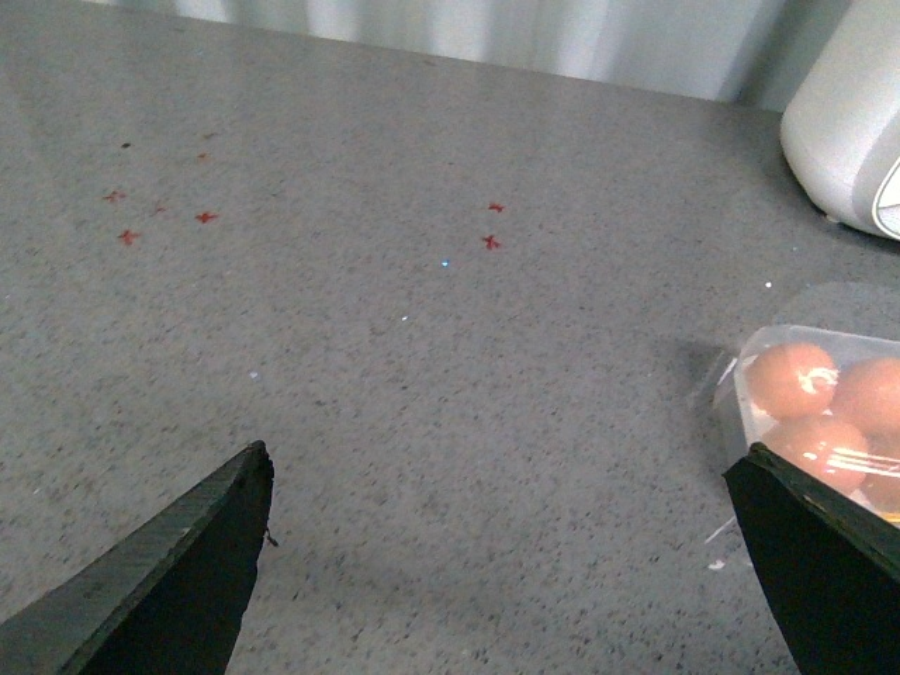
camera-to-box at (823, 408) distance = 11 in
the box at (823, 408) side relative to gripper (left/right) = right
